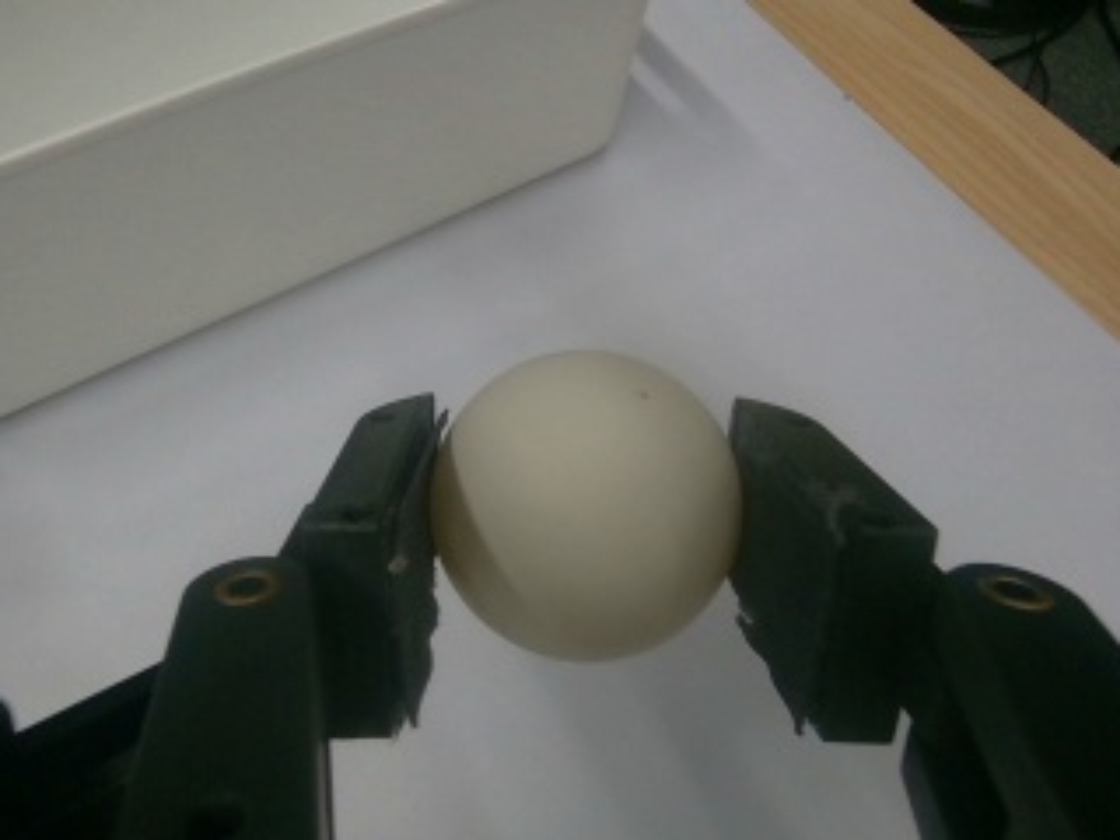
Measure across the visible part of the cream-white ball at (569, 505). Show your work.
Physical size: about 3.6 cm
Opposite edges: (435, 505), (740, 505)
Size in pixels = 740 - 435 = 305 px
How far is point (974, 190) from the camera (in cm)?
32.5
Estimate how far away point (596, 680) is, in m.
0.215
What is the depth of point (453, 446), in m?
0.093
